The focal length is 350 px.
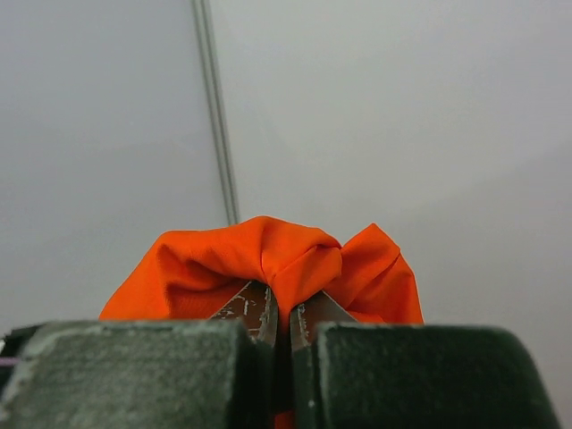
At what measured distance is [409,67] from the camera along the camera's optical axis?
51.6 cm

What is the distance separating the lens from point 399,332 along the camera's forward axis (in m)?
0.034

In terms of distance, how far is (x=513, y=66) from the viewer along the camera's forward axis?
423mm

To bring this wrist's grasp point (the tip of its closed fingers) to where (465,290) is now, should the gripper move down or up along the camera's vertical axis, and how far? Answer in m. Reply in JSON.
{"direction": "down", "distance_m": 0.100}

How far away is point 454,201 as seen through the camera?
538 millimetres

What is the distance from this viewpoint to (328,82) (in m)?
0.630

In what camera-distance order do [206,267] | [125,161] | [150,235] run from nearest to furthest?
[206,267] < [125,161] < [150,235]

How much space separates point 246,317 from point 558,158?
19.31 inches

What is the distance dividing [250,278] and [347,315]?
0.038 meters

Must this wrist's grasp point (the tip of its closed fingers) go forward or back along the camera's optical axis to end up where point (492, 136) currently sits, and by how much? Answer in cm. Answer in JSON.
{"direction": "forward", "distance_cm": 31.8}

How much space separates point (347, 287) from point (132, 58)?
809 mm

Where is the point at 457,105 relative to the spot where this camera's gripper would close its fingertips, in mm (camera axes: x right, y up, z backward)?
(236, 177, -337)

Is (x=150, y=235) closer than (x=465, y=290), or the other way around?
(x=465, y=290)

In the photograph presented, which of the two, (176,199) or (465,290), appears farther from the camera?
(176,199)

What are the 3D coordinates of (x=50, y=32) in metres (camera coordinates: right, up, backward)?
(-0.443, 0.344, -0.641)

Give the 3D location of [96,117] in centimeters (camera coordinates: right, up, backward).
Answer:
(-40.6, 21.2, -73.1)

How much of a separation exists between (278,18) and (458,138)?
1.343ft

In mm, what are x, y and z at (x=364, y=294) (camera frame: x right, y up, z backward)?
(27, -28, -128)

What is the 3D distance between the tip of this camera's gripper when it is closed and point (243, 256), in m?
0.046

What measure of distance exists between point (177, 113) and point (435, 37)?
60.4cm

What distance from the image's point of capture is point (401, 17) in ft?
1.639

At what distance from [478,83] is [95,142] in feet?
2.370

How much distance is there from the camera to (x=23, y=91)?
63.7 centimetres

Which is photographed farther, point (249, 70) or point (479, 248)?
point (249, 70)

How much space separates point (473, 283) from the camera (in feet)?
1.861

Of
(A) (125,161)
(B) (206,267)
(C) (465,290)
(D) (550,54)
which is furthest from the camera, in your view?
(A) (125,161)

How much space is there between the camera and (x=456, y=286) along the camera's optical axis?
59.1cm
